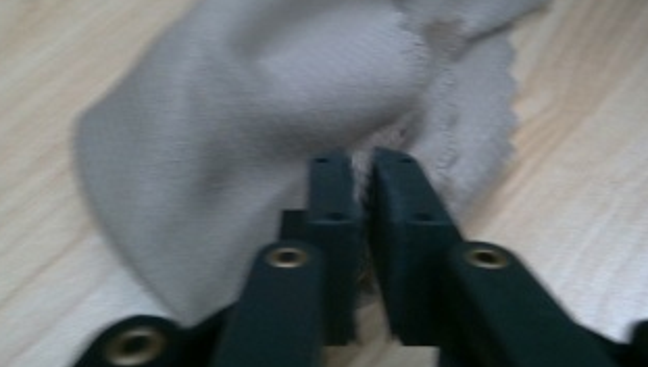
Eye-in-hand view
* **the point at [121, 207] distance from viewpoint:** 9.4 centimeters
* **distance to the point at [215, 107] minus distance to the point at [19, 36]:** -7.0 centimeters
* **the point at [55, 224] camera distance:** 13.2 centimeters
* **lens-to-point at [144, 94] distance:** 9.3 centimeters
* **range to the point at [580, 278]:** 12.2 centimeters
